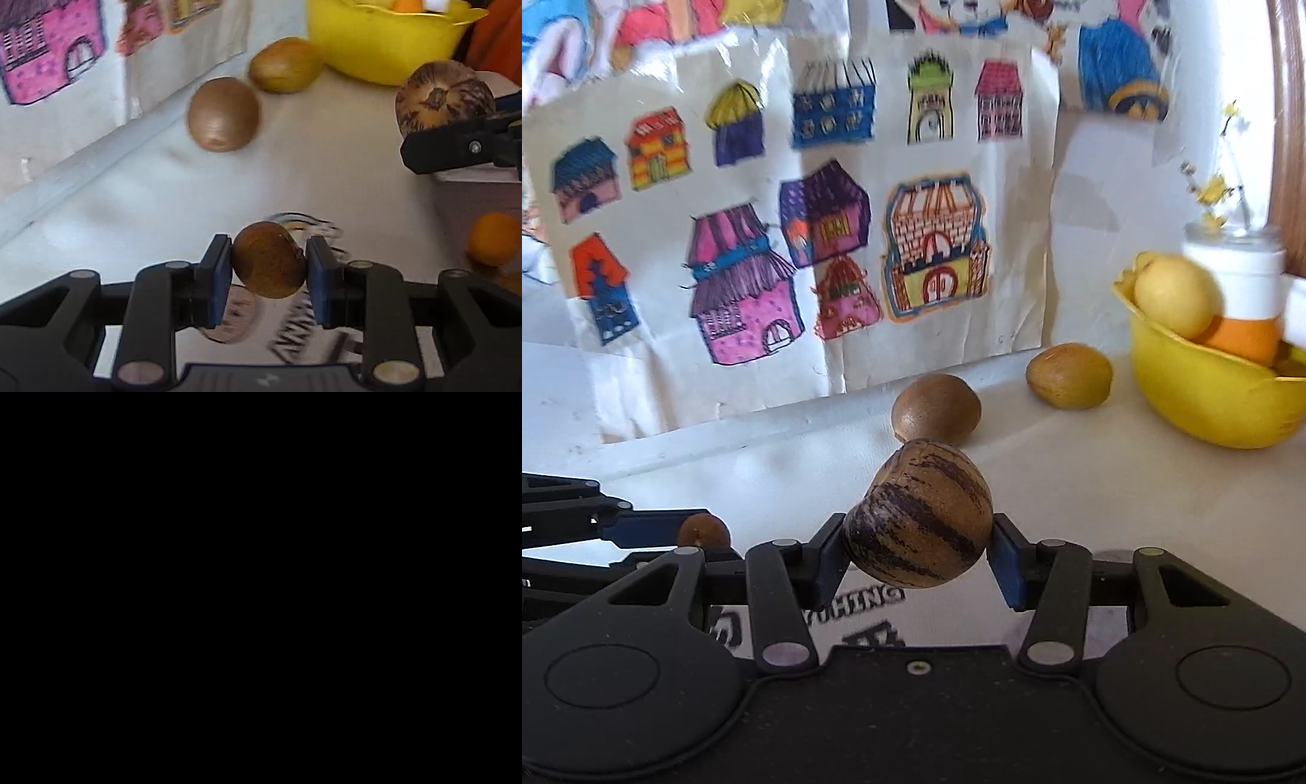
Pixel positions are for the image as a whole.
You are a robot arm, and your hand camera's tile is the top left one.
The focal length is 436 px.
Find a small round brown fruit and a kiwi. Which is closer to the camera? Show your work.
Small round brown fruit: pixel (269, 261), depth ≈ 14.0 cm
Kiwi: pixel (223, 114), depth ≈ 30.9 cm
Compare the depths: 14.0 < 30.9
Closer to the camera: small round brown fruit
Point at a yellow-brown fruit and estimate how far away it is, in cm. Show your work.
Pixel: (286, 64)
Opposite edges: (266, 46), (308, 88)
Span in pixels = √((308 − 266)² + (88 − 46)²) = 59 px
Real span ≈ 5.7 cm
Depth = focal length × real span ÷ span in pixels = 436 × 5.7 ÷ 59 = 42.1 cm
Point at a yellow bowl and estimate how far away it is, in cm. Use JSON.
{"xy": [382, 39], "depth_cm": 40.9}
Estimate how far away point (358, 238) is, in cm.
26.7
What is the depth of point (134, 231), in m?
0.248
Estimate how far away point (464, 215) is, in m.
0.294
